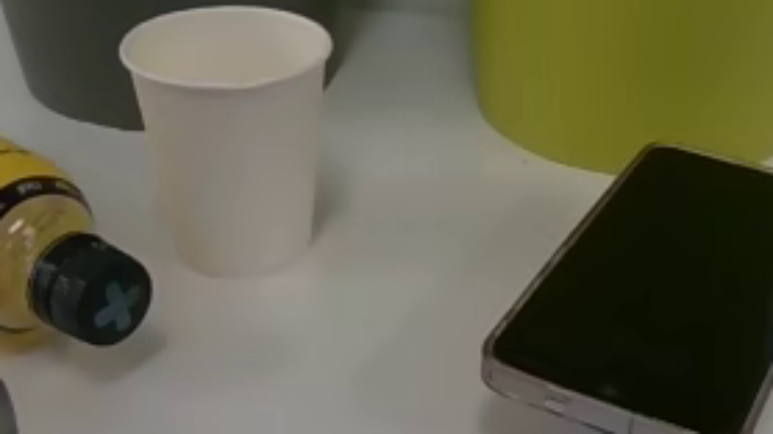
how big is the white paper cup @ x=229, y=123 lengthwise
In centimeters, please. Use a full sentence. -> Tip to tip, the white paper cup @ x=229, y=123 measures about 9.9cm.
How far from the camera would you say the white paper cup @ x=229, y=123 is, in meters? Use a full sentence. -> The distance from the camera to the white paper cup @ x=229, y=123 is 0.360m.
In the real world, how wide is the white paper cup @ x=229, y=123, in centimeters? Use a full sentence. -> The real-world width of the white paper cup @ x=229, y=123 is close to 5.9cm.
